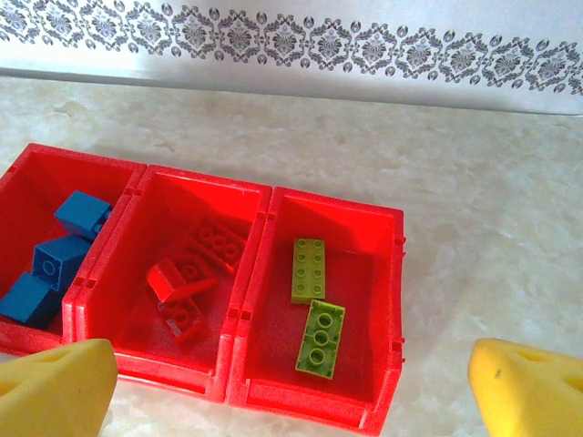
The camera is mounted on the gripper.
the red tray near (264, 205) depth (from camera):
0.318 m
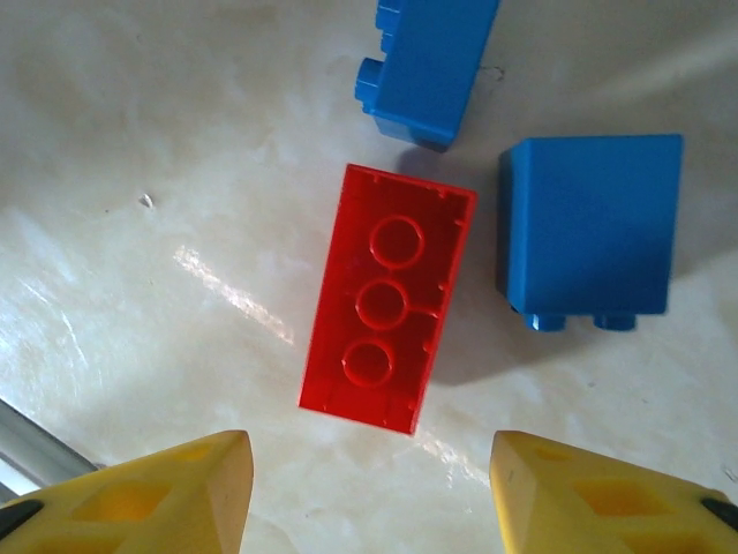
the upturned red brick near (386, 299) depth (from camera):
0.111 m
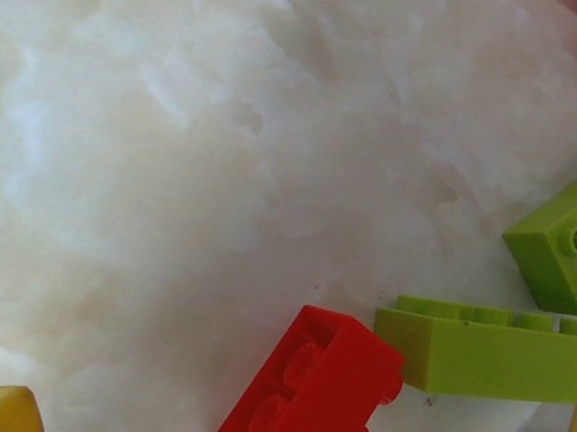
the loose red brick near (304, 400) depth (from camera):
0.124 m
